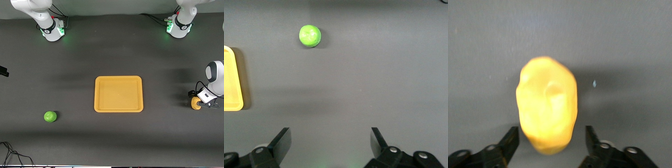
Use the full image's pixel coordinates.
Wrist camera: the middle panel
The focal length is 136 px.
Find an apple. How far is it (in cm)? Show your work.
Position in the image: (309, 36)
Edge pixels: (298, 36), (321, 36)
Span in the image = 321 − 298 = 23 px
Physical span ≈ 7.9 cm
Depth = focal length × physical span ÷ span in the image = 136 × 7.9 ÷ 23 = 46.7 cm
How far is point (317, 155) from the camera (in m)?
0.641
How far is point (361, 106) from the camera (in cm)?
57.9
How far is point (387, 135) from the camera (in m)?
0.612
